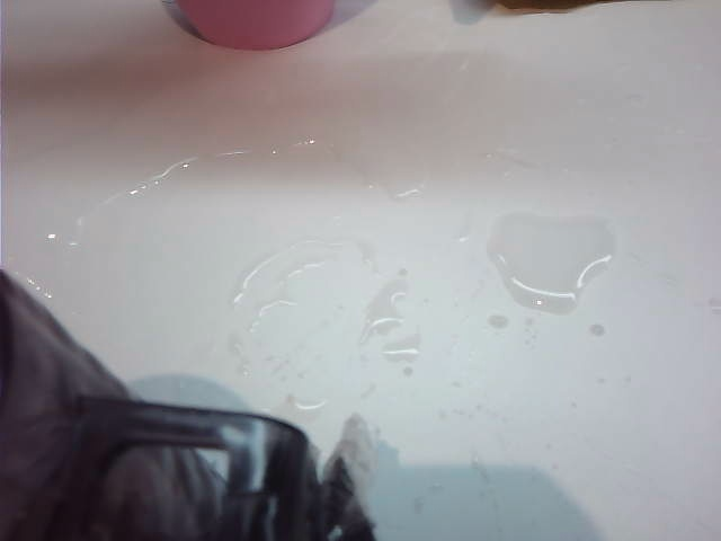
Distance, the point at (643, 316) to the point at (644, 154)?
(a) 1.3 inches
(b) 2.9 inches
b
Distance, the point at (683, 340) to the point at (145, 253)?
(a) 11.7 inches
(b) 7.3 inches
b
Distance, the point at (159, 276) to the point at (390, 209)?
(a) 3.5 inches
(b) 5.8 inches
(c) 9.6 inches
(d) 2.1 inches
a
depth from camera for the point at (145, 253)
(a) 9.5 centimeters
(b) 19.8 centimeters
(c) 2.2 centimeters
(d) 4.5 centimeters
b
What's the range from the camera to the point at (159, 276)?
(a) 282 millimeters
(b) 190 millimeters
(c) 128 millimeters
b
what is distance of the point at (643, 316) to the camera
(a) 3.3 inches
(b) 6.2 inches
b
